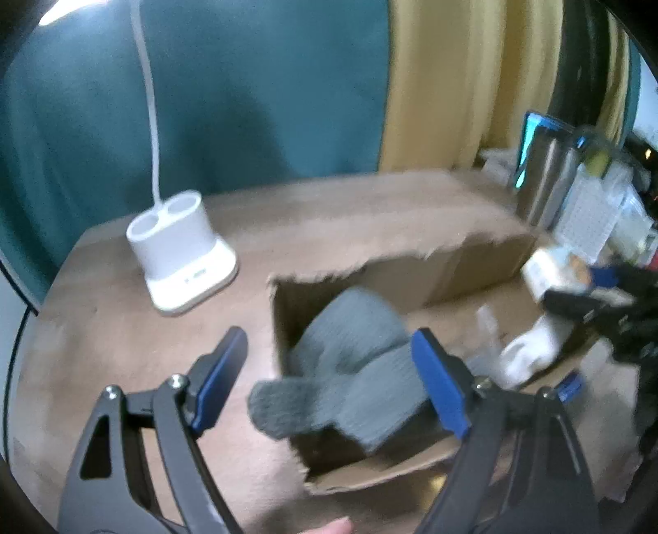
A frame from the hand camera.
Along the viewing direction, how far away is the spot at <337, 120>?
Its depth is about 33.9 cm.
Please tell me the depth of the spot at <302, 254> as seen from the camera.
The spot at <302, 254> sits about 27.7 cm away.
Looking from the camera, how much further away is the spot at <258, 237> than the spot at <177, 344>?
That's about 10.8 cm.
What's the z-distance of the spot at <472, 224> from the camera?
It's roughly 31.5 cm from the lens.
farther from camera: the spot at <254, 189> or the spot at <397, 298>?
My answer is the spot at <254, 189>.
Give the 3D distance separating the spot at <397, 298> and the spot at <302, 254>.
Roughly 12.5 cm.
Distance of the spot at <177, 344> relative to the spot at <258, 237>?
Close to 15.9 cm.
